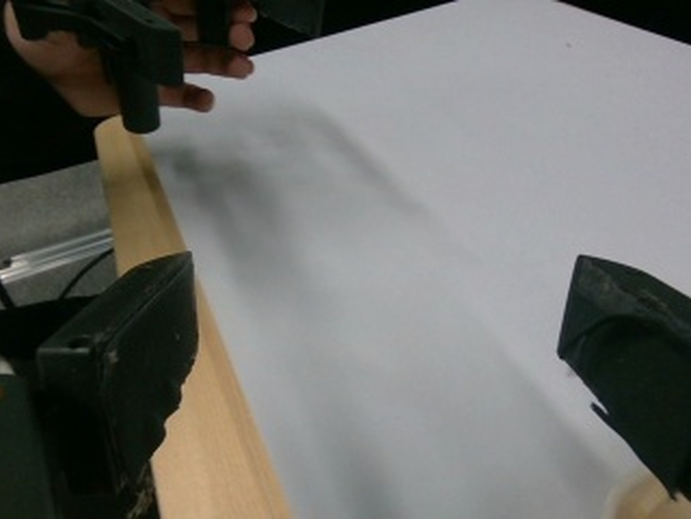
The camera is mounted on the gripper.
(1) Which of these is closer to the viewer: the spot at (305, 152) or the spot at (63, 407)?
Solution: The spot at (63, 407).
(2) Which of these is closer to the viewer: the spot at (556, 260) or the spot at (372, 472)?
Solution: The spot at (372, 472).
(3) Which of these is closer to the viewer: the spot at (109, 370) or the spot at (197, 208)?
Solution: The spot at (109, 370).
(4) Say how far the spot at (305, 152) is from the spot at (556, 260). A rough figure will do.
Solution: Around 205 millimetres.
(5) Can you tell how far the spot at (597, 145) is from the camera? A rough figure will do.
Solution: Around 351 millimetres.
